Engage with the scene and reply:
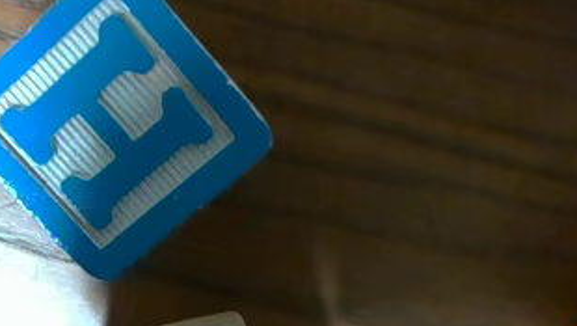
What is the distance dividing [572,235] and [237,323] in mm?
60

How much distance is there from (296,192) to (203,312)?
0.027 metres

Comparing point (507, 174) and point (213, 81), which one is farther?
point (507, 174)

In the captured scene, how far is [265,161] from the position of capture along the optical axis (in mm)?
104

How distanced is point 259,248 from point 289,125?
0.87 inches

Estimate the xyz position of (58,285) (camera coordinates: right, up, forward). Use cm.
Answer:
(-4.1, -2.2, 10.3)

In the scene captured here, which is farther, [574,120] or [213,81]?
[574,120]

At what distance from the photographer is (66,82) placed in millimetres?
66

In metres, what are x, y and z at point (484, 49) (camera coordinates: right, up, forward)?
(0.030, 0.018, 0.106)

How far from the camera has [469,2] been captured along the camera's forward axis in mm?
104

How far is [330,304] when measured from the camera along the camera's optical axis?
0.112m

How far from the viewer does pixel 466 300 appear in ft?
0.380

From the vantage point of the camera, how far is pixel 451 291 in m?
0.115

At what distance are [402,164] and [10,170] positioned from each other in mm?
66

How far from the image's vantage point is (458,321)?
0.116 metres

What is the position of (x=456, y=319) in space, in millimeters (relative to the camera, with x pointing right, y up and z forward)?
(30, -29, 116)

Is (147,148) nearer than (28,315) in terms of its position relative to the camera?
Yes

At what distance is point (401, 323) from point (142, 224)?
0.062 m

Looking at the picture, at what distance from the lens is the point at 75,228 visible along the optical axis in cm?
6.9

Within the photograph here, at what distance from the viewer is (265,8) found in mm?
99
